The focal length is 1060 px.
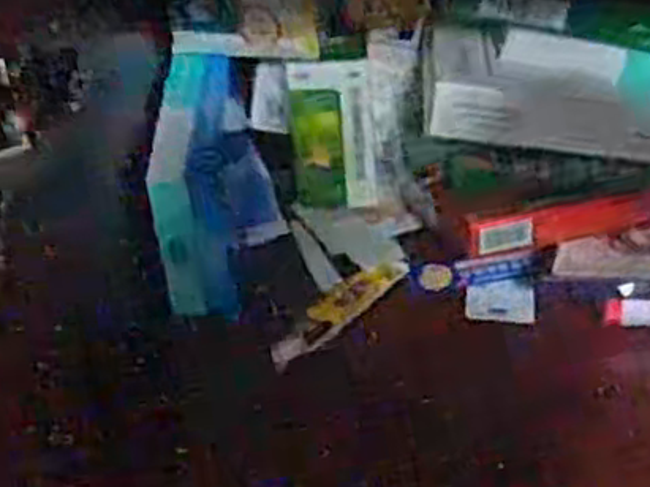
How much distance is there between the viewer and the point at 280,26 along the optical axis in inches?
25.02

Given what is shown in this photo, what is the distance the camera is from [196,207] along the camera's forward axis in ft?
2.03

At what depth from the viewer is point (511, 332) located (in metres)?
0.63

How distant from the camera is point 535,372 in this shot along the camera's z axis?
0.63 m

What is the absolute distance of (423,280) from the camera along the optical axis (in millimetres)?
644

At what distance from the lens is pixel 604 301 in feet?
1.99

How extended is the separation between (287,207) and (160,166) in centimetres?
11.3

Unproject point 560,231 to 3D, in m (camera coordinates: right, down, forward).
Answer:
(0.138, -0.007, 0.614)

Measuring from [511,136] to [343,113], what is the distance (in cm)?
12.3

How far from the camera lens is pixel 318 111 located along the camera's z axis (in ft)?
2.15

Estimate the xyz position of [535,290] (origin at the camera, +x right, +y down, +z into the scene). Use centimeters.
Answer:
(12.5, 2.8, 62.5)

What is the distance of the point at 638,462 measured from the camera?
2.015 ft

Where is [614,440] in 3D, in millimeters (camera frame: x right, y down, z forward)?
(171, 116, 619)

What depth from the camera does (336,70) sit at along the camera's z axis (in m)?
0.65
